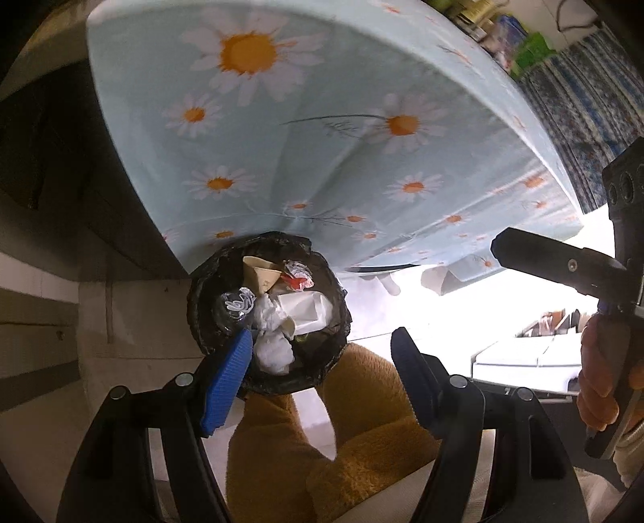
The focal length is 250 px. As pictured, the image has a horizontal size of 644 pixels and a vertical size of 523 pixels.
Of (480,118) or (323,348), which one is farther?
(323,348)

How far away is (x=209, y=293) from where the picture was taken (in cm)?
33.7

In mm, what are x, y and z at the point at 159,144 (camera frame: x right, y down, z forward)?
(-106, -81, 121)

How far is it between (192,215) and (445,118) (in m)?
0.252

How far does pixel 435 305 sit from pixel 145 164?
1327 millimetres

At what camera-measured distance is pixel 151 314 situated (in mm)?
699

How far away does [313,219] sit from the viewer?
1.049 feet

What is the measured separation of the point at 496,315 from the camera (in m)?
1.464

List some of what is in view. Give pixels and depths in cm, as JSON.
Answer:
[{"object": "black liner", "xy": [201, 305], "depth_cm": 31.5}, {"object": "white carton", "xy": [305, 309], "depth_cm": 41.0}, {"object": "daisy-print tablecloth", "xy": [322, 141], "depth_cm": 15.5}, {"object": "tan paper cone", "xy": [259, 274], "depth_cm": 40.6}]

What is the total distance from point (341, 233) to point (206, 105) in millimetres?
279

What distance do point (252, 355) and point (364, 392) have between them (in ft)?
0.624

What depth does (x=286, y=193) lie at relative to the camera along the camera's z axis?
0.238 metres

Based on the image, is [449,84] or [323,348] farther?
[323,348]

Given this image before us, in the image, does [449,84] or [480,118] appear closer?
[449,84]

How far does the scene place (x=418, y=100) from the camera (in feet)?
0.372

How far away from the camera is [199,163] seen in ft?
0.517

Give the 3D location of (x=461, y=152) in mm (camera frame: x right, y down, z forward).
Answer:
(112, -95, 163)

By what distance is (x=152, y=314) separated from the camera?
2.296 ft
